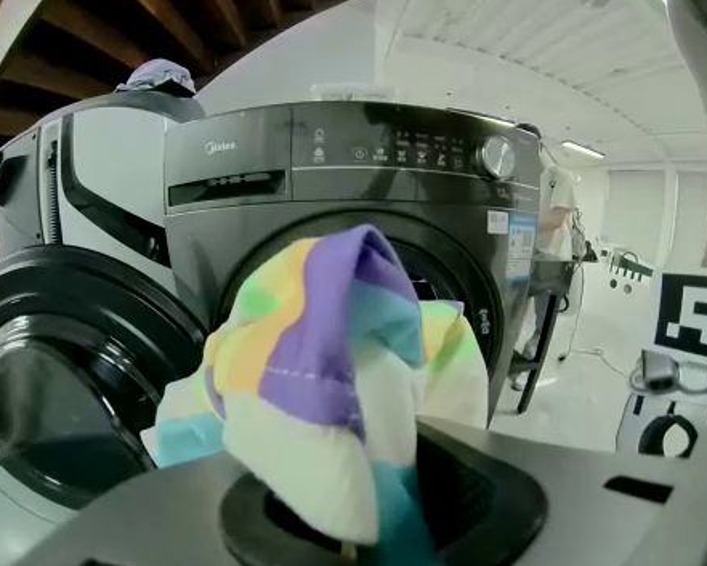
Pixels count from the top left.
Compared with the surface at (180, 369), the surface at (480, 310) is farther from the lens by 8 centimeters.
From where the picture was taken, the dark front-load washing machine at (335, 193) is about 31 centimeters away.
The z-distance from the camera to the surface at (457, 230) is 33 centimeters.
The surface at (371, 161) sits 30 centimeters from the camera.
The range offset of the surface at (557, 185) beyond the surface at (459, 186) is 72 centimeters.
Measured from the camera, the surface at (509, 411) is 112 centimeters away.
